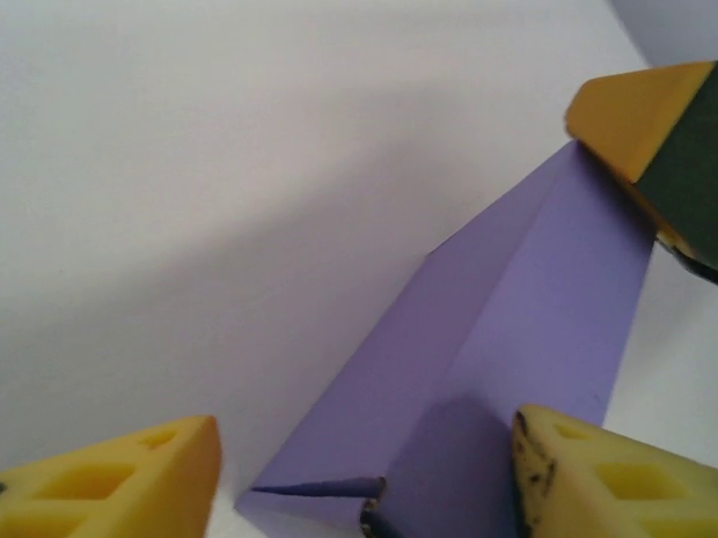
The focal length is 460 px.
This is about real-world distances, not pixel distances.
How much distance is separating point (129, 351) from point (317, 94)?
0.515 feet

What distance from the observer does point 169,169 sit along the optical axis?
18.4 centimetres

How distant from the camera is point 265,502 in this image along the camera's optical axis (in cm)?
12.8

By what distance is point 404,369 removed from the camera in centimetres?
11.9

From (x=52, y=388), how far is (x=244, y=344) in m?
0.063

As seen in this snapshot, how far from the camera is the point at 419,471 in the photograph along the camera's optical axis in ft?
0.268

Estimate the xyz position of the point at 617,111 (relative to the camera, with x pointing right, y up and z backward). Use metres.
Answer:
(0.085, 0.051, -0.148)

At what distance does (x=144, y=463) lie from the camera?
0.071 metres

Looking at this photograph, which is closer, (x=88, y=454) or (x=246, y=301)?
(x=88, y=454)

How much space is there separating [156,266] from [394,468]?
126 mm

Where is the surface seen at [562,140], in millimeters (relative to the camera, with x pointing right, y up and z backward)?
(154, 97, -342)

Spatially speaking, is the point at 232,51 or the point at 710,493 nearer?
the point at 710,493

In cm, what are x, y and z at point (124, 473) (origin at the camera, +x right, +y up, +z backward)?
(-3.6, -3.1, -6.9)

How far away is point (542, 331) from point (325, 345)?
10.0 centimetres

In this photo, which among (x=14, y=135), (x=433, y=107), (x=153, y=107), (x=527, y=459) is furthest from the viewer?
(x=433, y=107)

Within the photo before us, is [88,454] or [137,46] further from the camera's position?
[137,46]

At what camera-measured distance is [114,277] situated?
0.527ft

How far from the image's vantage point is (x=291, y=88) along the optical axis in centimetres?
23.0

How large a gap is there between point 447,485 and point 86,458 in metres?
0.062

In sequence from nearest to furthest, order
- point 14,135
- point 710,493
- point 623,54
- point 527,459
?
point 710,493 < point 527,459 < point 14,135 < point 623,54

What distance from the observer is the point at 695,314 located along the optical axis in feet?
1.141

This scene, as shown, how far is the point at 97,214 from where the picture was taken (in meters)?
0.165

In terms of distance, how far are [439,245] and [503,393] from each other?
142mm
